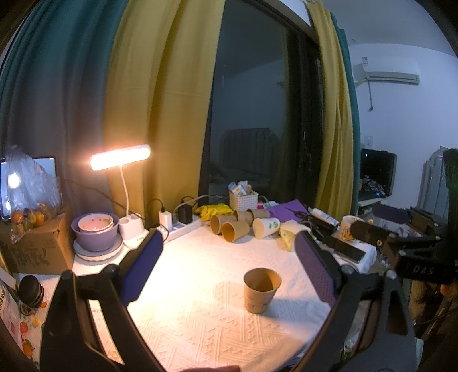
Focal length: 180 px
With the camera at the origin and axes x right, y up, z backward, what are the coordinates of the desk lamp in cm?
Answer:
(-31.2, -15.3, -50.0)
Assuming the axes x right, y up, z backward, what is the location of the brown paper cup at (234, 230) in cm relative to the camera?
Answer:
(2.1, -14.4, -54.5)
